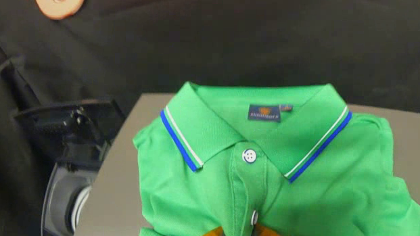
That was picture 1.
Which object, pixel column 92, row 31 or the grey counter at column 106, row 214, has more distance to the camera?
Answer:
pixel column 92, row 31
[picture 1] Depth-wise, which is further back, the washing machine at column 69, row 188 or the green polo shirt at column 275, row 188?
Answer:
washing machine
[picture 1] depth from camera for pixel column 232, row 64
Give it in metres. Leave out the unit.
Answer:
0.696
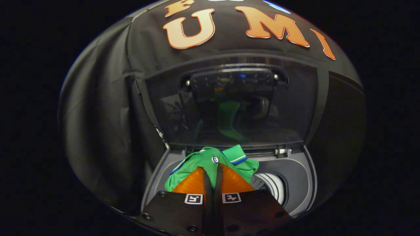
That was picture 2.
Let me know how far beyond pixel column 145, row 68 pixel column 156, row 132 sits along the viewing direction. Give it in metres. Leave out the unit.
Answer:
0.205
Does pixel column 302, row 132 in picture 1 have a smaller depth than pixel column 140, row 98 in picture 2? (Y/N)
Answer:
Y
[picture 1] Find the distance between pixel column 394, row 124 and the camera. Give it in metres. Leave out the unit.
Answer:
0.195
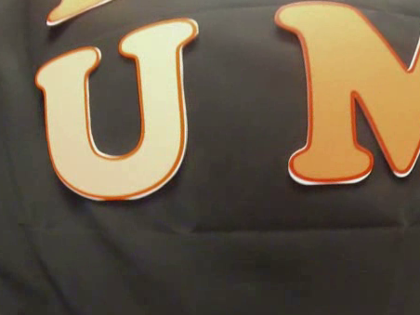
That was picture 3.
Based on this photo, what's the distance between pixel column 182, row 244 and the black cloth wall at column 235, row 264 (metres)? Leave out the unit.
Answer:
0.081
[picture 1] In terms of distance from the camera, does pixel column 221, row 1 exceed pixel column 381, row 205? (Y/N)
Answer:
Y
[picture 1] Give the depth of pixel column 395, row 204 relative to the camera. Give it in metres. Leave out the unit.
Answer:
0.107
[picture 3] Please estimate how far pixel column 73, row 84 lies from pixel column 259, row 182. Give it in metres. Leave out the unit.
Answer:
0.356
